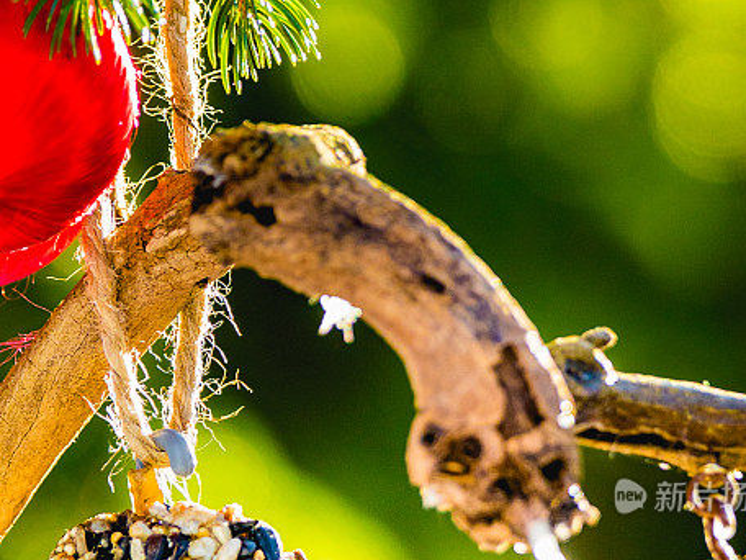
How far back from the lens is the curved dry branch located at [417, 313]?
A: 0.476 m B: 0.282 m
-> A
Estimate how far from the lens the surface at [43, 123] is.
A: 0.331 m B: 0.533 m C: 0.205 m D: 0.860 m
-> B
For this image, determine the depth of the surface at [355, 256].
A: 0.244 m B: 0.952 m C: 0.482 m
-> C
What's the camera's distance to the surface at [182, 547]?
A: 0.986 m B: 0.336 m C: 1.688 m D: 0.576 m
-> D
